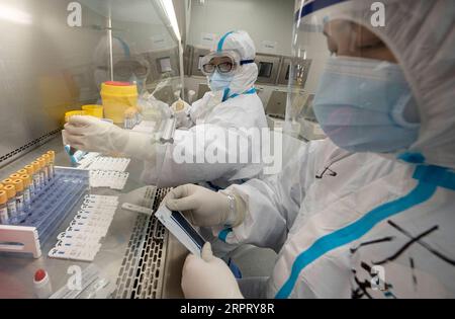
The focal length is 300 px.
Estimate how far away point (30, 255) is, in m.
0.523
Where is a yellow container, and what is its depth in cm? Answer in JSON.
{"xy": [118, 99], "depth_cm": 105.7}
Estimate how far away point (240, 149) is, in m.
0.905
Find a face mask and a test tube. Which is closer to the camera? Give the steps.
Face mask: at (366, 105), depth ~ 45.1 cm
Test tube: at (19, 198), depth ~ 58.6 cm
Comparison: 45.1 < 58.6
Closer to the camera: face mask
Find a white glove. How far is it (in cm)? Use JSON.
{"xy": [107, 138], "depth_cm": 79.5}
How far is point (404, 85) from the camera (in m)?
0.418
